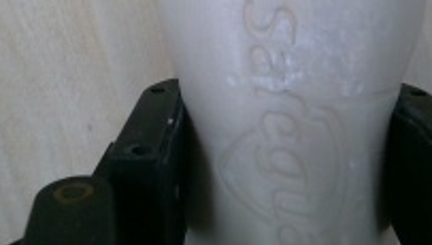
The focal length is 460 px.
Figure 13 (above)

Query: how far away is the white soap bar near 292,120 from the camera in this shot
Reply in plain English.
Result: Roughly 7.0 cm.
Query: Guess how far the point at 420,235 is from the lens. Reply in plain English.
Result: 7.4 cm, roughly.
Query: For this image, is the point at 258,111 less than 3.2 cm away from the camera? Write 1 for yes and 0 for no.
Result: 0
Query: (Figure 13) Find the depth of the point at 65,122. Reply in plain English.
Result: Roughly 14.9 cm.
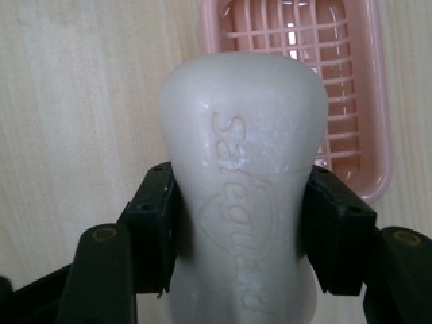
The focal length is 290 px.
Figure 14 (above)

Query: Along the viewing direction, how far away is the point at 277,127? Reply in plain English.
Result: Depth: 7.0 cm.
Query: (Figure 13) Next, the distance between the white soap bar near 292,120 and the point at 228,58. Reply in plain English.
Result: Somewhere around 1.3 cm.
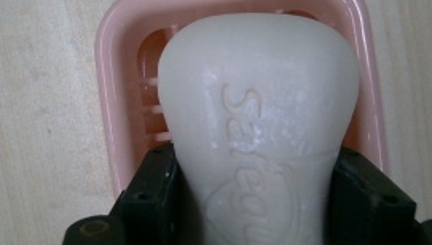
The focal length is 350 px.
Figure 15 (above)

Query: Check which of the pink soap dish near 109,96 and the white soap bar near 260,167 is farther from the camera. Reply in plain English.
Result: the pink soap dish
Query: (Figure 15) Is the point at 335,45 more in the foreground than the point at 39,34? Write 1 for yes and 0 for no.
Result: 1
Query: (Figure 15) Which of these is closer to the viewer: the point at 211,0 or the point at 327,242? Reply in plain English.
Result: The point at 327,242.
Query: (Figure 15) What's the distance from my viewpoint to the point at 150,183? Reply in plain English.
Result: I'd estimate 7.4 cm.
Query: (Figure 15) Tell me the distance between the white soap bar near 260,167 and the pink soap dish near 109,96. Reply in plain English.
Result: It's about 5.5 cm.
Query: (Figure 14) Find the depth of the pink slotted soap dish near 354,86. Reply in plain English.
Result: About 15.3 cm from the camera.
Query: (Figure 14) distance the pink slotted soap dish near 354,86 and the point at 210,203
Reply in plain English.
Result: I get 11.9 cm.
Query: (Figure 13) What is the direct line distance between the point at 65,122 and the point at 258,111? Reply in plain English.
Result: They're about 9.6 cm apart.
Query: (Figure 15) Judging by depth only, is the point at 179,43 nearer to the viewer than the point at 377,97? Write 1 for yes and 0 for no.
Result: 1
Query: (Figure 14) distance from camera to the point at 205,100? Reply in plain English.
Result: 6.9 cm or so.
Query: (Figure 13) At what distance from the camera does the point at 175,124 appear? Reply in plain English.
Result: It's about 8.0 cm away.
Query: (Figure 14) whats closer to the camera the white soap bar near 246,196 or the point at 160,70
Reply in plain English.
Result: Should be the white soap bar near 246,196.
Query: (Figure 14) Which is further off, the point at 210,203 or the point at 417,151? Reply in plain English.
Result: I'd go with the point at 417,151.
